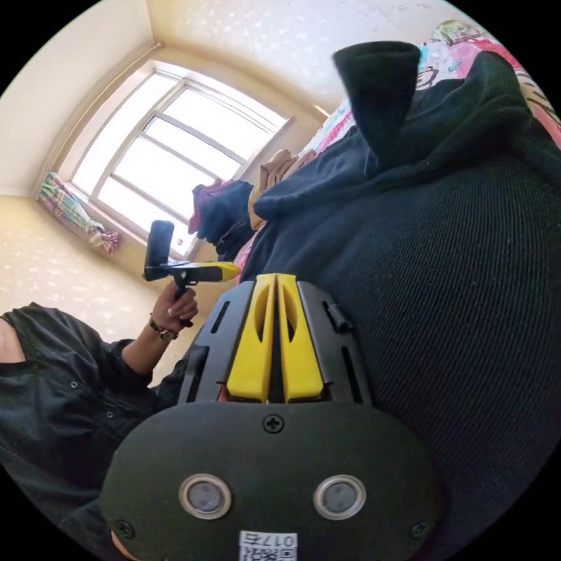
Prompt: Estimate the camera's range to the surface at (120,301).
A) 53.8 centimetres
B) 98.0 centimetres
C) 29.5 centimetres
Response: B

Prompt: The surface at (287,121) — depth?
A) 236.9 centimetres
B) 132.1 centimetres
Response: B

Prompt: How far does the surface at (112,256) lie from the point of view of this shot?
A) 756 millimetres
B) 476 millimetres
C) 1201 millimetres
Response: C

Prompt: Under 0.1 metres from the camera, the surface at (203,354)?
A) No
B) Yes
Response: B

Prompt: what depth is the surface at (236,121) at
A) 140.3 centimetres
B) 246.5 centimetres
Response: A

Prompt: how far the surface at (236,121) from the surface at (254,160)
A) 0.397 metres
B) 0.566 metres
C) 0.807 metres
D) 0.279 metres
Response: B

